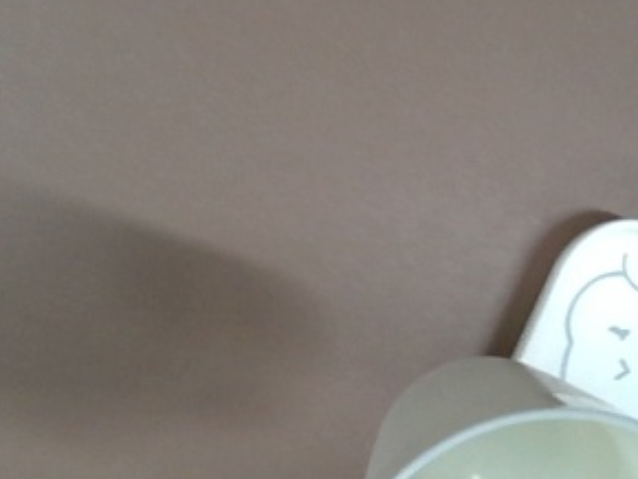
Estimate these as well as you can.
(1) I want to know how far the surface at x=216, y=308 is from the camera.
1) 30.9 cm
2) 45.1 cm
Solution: 1
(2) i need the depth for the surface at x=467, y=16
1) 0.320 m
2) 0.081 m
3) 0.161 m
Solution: 1
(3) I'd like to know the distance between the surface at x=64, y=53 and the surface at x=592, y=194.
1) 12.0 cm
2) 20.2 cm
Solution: 2
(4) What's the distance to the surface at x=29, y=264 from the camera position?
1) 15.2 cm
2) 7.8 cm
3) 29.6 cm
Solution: 3
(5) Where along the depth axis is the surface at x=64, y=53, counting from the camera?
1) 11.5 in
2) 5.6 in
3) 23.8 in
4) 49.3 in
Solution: 1
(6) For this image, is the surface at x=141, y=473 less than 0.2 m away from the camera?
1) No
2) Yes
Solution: 1
